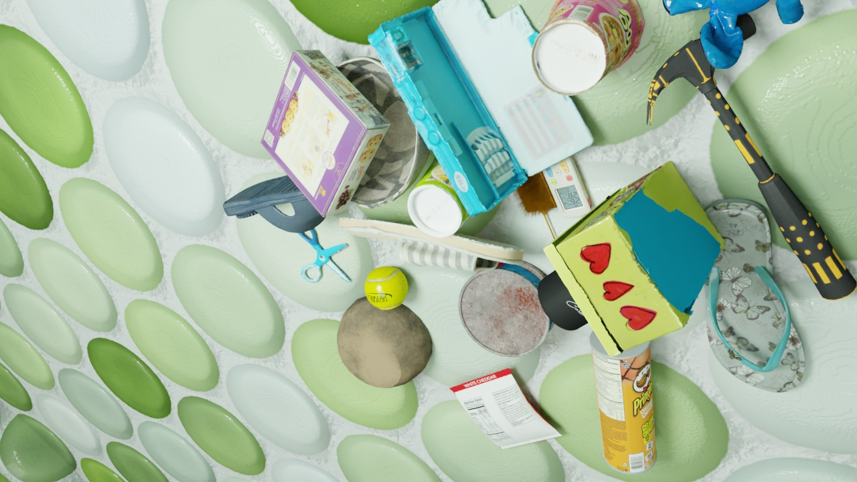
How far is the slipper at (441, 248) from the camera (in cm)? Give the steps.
Edge pixels: (340, 228), (522, 262)
Actual span across the line of sight: about 24.7 cm
Apparent span = sqrt((522 - 340)^2 + (262 - 228)^2) = 185 px
Focal length: about 610 px
Depth = focal length * actual span / apparent span = 610 * 24.7 / 185 = 81.4 cm
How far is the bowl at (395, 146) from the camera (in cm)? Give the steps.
Edge pixels: (367, 56), (385, 205)
Actual span across the line of sight: about 18.6 cm
Apparent span = sqrt((385 - 367)^2 + (205 - 56)^2) = 150 px
Depth = focal length * actual span / apparent span = 610 * 18.6 / 150 = 75.6 cm
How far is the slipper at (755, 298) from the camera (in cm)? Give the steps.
Edge pixels: (719, 200), (771, 392)
Actual span across the line of sight: about 22.8 cm
Apparent span = sqrt((771 - 719)^2 + (392 - 200)^2) = 199 px
Depth = focal length * actual span / apparent span = 610 * 22.8 / 199 = 69.9 cm
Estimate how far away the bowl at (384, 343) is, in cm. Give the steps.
Edge pixels: (336, 341), (431, 341)
Actual span across the line of sight: about 15.6 cm
Apparent span = 431 - 336 = 95 px
Depth = focal length * actual span / apparent span = 610 * 15.6 / 95 = 100.2 cm
